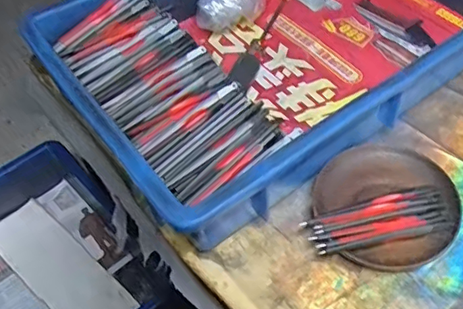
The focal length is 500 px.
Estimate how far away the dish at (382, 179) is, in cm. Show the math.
Edges: (310, 207), (461, 207)
Actual size: about 12.3 cm
Size in the image = 461 - 310 = 151 px
Distance = focal length * actual size / size in the image = 500 * 12.3 / 151 = 40.7 cm
